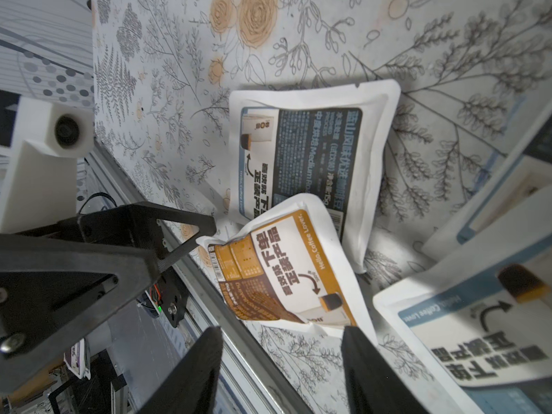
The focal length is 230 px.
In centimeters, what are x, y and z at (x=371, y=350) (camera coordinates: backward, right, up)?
(-7.8, 3.3, -4.5)

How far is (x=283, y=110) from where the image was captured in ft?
0.490

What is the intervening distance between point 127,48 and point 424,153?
1.186ft

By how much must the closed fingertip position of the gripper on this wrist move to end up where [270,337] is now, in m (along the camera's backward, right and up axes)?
(-0.117, -0.008, -0.060)

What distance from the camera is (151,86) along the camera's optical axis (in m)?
0.276

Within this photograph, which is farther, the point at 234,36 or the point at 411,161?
the point at 234,36

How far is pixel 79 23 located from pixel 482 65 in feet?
1.891

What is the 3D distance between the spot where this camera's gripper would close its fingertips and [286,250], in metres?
0.055

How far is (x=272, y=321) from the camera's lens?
0.186 meters

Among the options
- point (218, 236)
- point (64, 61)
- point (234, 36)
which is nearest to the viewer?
point (234, 36)

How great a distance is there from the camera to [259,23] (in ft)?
0.537

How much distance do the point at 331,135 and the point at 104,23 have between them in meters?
0.394

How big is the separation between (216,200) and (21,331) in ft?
0.482

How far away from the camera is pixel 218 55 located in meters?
0.196

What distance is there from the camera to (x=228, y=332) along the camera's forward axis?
10.17 inches

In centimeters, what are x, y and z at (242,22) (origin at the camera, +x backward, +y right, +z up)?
(-17.4, -2.5, 12.8)

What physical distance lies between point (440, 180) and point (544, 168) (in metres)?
0.035

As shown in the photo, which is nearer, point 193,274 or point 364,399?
point 364,399

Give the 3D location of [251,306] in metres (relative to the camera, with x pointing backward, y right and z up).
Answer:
(-0.176, -0.018, -0.070)

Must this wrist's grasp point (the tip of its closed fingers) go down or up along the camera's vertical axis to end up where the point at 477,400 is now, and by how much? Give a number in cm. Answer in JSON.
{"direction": "down", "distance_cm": 4.0}

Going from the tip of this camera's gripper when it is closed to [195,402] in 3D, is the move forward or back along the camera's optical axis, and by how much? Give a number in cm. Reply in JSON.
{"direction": "back", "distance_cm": 2.5}

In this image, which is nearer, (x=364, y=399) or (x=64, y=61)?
(x=364, y=399)

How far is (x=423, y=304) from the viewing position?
4.62 inches

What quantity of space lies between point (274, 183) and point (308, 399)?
0.171m

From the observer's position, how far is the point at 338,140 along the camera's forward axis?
0.128m

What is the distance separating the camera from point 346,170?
12.8 cm

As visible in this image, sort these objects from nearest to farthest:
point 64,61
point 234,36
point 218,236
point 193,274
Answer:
point 234,36, point 218,236, point 193,274, point 64,61
